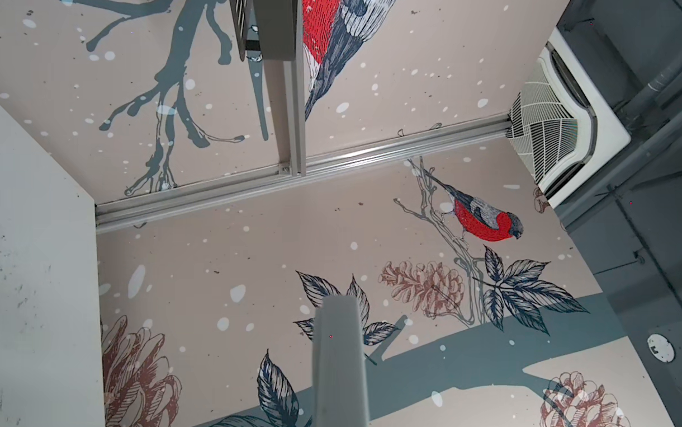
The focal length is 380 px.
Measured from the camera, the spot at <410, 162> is 90 centimetres away.
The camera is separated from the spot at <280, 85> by 68 centimetres.
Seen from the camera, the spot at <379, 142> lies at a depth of 89 centimetres.
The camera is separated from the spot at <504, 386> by 67 centimetres.
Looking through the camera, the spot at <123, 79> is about 58 centimetres away.
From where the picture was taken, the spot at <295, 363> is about 67 centimetres away.
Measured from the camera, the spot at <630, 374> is 68 centimetres away.
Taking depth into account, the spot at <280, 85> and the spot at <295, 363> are 46 centimetres apart.
